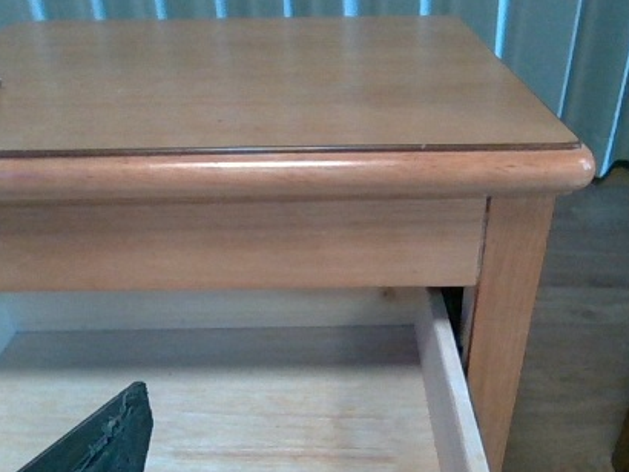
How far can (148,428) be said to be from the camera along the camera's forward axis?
100mm

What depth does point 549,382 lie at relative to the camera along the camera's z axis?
87.1cm

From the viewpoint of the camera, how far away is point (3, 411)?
431 mm

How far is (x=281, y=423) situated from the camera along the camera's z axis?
0.411 metres

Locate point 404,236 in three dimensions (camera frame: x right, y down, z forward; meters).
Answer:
(0.051, 0.001, 0.347)

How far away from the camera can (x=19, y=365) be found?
1.547ft

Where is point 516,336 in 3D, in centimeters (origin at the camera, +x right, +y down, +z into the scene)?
(13.0, 6.5, 38.4)

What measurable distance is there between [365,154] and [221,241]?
9.6 cm

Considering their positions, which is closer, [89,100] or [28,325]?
[89,100]

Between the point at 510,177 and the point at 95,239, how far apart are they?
23.1cm

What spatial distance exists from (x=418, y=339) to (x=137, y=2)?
1.083 metres

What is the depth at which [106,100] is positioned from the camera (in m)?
0.405

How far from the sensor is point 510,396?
412 mm

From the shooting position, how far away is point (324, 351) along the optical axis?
0.471 meters

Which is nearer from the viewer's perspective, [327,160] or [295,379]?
[327,160]

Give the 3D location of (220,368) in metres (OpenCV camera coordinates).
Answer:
(-0.071, 0.100, 0.460)

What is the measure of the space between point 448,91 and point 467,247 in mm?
118

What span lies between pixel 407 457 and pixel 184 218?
0.202 metres

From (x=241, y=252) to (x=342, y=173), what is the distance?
7.9 centimetres

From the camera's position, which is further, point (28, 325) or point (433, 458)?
point (28, 325)

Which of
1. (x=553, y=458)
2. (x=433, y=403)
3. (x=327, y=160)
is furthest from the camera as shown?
(x=553, y=458)

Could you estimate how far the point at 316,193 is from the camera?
0.323 m

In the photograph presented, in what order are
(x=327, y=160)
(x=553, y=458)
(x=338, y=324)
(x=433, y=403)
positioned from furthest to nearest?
(x=553, y=458) → (x=338, y=324) → (x=433, y=403) → (x=327, y=160)
